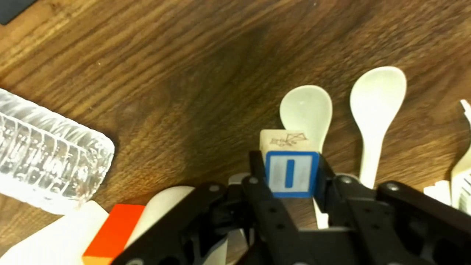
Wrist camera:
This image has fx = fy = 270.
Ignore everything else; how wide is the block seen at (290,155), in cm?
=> 2.9
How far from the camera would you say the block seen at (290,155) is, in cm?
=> 14.6
